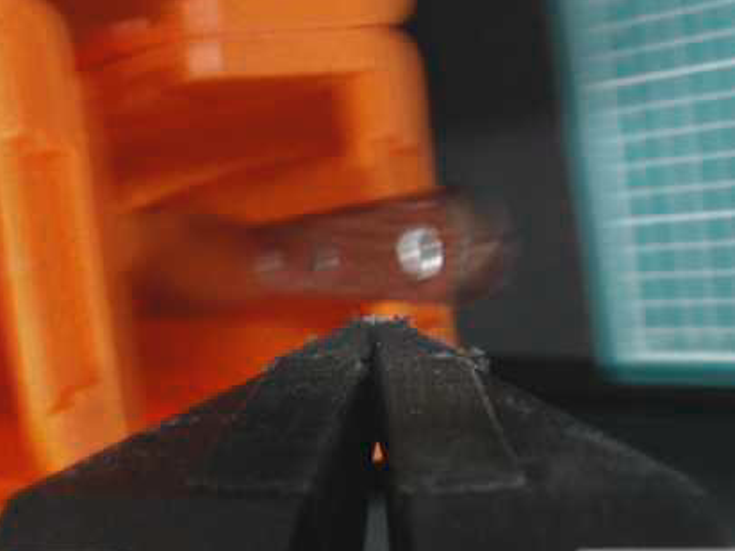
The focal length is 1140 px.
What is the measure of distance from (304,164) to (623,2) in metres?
0.14

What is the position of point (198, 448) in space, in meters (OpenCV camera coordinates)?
(-0.012, 0.012, 0.081)

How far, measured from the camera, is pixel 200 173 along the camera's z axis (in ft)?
1.22

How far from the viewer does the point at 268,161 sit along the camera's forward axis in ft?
1.15

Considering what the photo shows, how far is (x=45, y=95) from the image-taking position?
0.21m

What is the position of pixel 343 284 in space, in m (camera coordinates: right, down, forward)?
(-0.006, 0.002, 0.269)

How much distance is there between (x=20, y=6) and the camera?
0.21 m

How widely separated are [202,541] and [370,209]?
0.20 metres

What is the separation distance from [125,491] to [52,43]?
0.16m

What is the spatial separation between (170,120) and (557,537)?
272 millimetres

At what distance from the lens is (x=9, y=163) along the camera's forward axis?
209mm

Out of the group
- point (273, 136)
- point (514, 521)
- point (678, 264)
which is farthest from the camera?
point (678, 264)

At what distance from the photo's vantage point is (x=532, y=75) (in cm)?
43.4

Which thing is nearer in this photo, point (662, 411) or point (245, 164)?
point (662, 411)

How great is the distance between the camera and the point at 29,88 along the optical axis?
0.688 feet

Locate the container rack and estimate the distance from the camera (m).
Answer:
(45,229), 0.214 m

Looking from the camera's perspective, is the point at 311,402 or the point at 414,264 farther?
the point at 414,264

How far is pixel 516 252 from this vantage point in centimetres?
44.6
